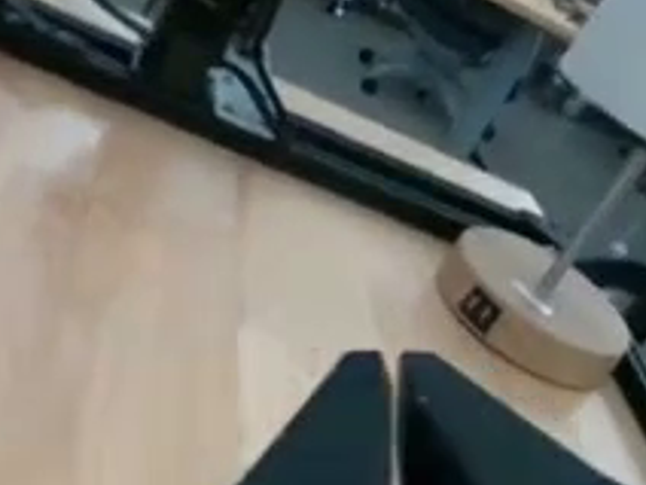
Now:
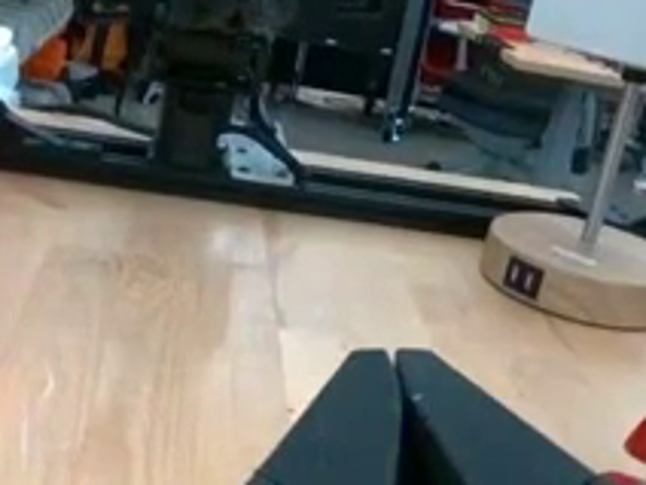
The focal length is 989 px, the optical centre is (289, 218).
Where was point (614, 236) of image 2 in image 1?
[572, 282]
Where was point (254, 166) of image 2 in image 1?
[238, 107]
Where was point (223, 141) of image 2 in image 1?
[213, 73]
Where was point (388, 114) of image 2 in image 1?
out of view
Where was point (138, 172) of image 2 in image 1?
[119, 82]
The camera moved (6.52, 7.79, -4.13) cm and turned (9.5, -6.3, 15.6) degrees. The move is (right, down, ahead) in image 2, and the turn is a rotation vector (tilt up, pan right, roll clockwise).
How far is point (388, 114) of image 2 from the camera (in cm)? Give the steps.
In image 1: out of view, so can't triangulate
Estimated depth ≈ 440.8 cm
